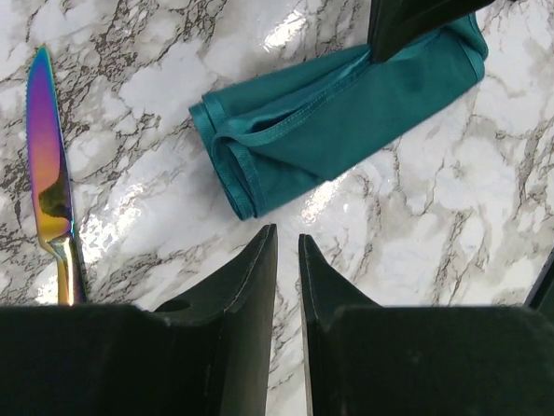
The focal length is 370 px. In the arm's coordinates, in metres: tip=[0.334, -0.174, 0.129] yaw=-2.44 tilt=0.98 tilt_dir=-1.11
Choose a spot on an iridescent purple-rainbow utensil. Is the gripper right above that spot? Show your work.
Iridescent purple-rainbow utensil: pixel (50, 187)
Where the gripper would land: (239, 234)
Error right in the image: about -0.112 m
Error up in the image: about 0.029 m
Image right, in the arm's axes = (cos(yaw), sin(yaw)) = (cos(-2.44), sin(-2.44)) = (-0.764, -0.645)
Image up, in the arm's axes = (-sin(yaw), cos(yaw)) = (0.645, -0.764)
Move = error right * image right + error up * image up = -0.112 * (-0.764, -0.645) + 0.029 * (0.645, -0.764) = (0.104, 0.050) m
New position = tip + move = (0.334, -0.174) + (0.104, 0.050) = (0.438, -0.124) m
Distance to move = sqrt(0.104^2 + 0.050^2) = 0.115 m
Lined up (within 0.02 m)? 0.115 >= 0.02, so no
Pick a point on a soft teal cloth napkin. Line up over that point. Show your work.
Soft teal cloth napkin: pixel (283, 131)
Where the gripper would land: (239, 234)
Error right in the image: about 0.018 m
Error up in the image: about 0.062 m
Image right, in the arm's axes = (cos(yaw), sin(yaw)) = (cos(-2.44), sin(-2.44)) = (-0.764, -0.645)
Image up, in the arm's axes = (-sin(yaw), cos(yaw)) = (0.645, -0.764)
Move = error right * image right + error up * image up = 0.018 * (-0.764, -0.645) + 0.062 * (0.645, -0.764) = (0.026, -0.059) m
New position = tip + move = (0.334, -0.174) + (0.026, -0.059) = (0.360, -0.233) m
Distance to move = sqrt(0.026^2 + (-0.059)^2) = 0.064 m
Lined up before moving (within 0.02 m)? 0.064 >= 0.02, so no
